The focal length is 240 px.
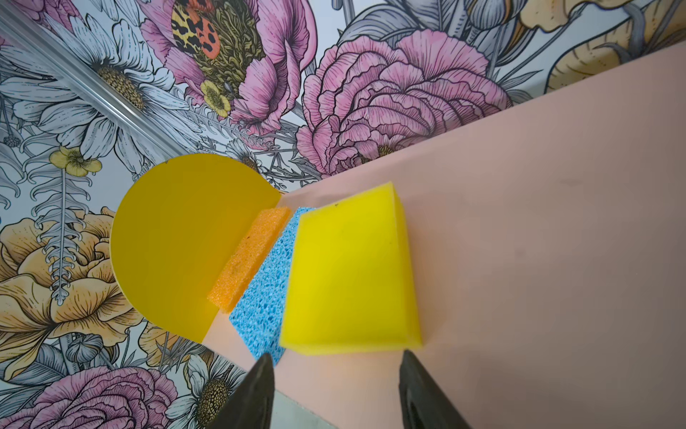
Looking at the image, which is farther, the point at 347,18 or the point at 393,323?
the point at 347,18

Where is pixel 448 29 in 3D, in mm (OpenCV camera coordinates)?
(113, -186, 241)

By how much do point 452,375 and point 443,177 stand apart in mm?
114

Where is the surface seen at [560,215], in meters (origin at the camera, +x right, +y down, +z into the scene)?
(0.102, -0.005, 0.108)

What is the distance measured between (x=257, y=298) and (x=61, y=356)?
1.804 feet

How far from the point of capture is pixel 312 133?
0.419 meters

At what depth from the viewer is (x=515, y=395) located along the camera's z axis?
0.086m

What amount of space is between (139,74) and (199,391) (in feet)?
2.244

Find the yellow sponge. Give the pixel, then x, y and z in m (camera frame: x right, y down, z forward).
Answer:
[348,274], at (0.007, 0.025, 0.132)

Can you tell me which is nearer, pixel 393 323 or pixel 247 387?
pixel 247 387

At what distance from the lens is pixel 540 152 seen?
13.1 cm

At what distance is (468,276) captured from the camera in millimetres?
119

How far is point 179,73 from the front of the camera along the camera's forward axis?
420 mm

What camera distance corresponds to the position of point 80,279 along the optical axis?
18.92 inches

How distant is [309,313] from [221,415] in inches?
2.91

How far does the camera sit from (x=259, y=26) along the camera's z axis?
31.0 centimetres

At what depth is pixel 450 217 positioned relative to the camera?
144mm

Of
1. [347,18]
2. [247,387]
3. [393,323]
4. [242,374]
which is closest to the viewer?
[247,387]
